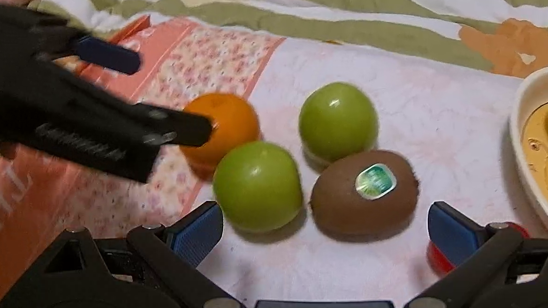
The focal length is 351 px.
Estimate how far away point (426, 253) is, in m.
0.197
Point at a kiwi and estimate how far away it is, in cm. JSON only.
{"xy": [364, 193], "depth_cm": 18.6}
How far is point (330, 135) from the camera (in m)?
0.214
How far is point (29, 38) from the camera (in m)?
0.128
